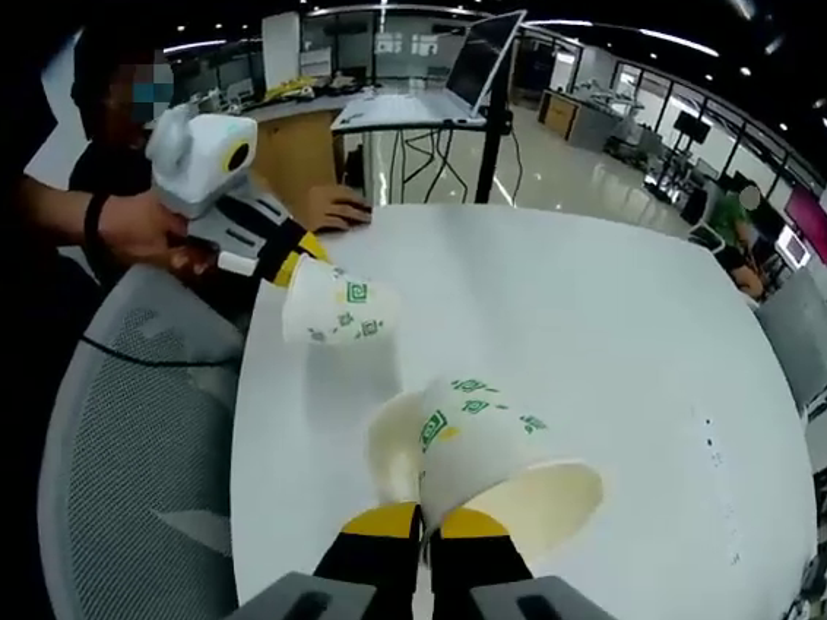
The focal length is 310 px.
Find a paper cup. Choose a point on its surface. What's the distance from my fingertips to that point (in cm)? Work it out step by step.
Where the fingertips would meet: at (448, 475), depth ≈ 12.8 cm
Paper cup: at (335, 307), depth ≈ 20.5 cm
Forward = object depth - fingertip depth = 20.5 - 12.8 = 7.7 cm
Right of the fingertips ≈ -7.3 cm
Down from the fingertips ≈ -8.5 cm
Straight-line distance = sqrt(forward^2 + right^2 + down^2) = sqrt(7.7^2 + (-7.3)^2 + (-8.5)^2) = 13.6 cm
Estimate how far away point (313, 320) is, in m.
0.203
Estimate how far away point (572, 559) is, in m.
0.214
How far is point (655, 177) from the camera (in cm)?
281.7
